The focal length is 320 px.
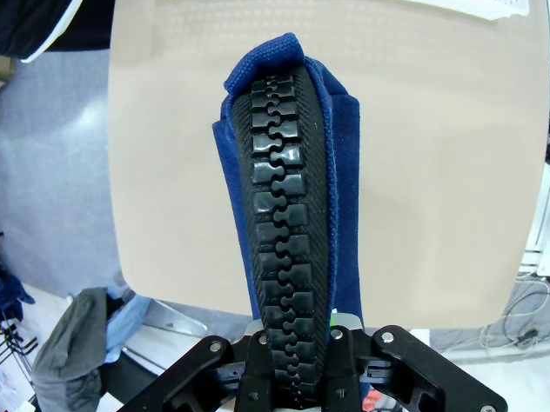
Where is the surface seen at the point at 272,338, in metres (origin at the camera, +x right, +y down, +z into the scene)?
(-0.001, 0.036, 0.080)

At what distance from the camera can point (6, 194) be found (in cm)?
164.8

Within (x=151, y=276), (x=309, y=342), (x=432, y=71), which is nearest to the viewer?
(x=309, y=342)

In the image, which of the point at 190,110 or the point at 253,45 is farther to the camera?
the point at 190,110

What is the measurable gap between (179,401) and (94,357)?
1.490 m

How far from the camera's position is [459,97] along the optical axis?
0.311 meters

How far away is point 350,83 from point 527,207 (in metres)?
0.290

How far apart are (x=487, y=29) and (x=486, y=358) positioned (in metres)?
1.705

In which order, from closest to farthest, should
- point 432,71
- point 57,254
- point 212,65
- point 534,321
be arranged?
point 432,71
point 212,65
point 534,321
point 57,254

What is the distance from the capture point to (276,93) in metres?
0.073

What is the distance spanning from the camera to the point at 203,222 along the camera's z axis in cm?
40.7

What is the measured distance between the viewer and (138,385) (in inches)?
50.35

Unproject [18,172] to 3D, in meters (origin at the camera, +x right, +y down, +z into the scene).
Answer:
(-1.672, -0.226, 1.568)

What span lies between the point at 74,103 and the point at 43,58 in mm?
414

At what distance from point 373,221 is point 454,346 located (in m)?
1.461

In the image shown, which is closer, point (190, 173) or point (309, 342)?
point (309, 342)

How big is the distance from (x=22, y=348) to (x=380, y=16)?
11.065 ft

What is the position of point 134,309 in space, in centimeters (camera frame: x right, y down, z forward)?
(-73.8, 53.8, 148.3)

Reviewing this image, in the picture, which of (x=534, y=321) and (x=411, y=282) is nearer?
(x=411, y=282)

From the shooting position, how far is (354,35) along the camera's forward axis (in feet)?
1.027

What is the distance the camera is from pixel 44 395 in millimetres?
1006

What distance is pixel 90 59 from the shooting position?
1.286 meters

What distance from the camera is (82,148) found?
1427 mm
